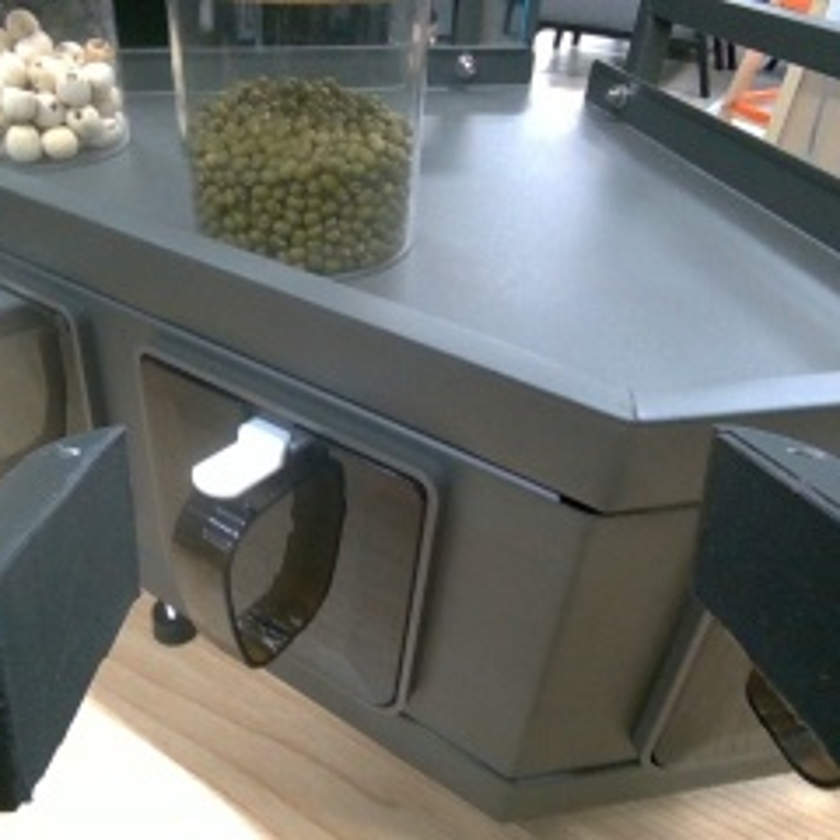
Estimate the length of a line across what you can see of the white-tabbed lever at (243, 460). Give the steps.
Actual size ~ 2.2 cm
Opposite edges: (205, 493), (283, 427)
Size in pixels = sqrt((283 - 205)**2 + (493 - 427)**2) = 102 px
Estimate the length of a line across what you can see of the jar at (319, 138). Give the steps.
Actual size ~ 5.9 cm
Opposite edges: (183, 138), (418, 138)
Size in pixels = 418 - 183 = 235 px
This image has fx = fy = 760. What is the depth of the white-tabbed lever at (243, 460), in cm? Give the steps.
Depth = focal length * actual size / size in pixels = 760 * 2.2 / 102 = 16.4 cm
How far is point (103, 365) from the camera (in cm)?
20.1
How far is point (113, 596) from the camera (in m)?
0.09
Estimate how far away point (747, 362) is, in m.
0.17
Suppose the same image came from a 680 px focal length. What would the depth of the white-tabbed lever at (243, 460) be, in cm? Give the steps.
Depth = focal length * actual size / size in pixels = 680 * 2.2 / 102 = 14.7 cm
